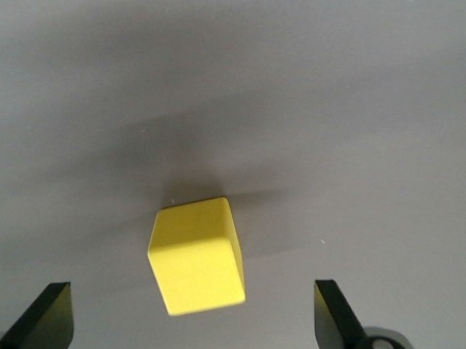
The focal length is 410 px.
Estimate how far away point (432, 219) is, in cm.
29.0
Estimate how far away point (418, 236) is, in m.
0.295
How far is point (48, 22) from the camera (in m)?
0.240
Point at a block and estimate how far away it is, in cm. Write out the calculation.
Pixel: (197, 258)
Opposite edges: (184, 204), (206, 310)
Apparent size = sqrt((206 - 184)**2 + (310 - 204)**2) = 108 px
Physical size ~ 6.8 cm
Depth = focal length * physical size / apparent size = 410 * 6.8 / 108 = 25.8 cm
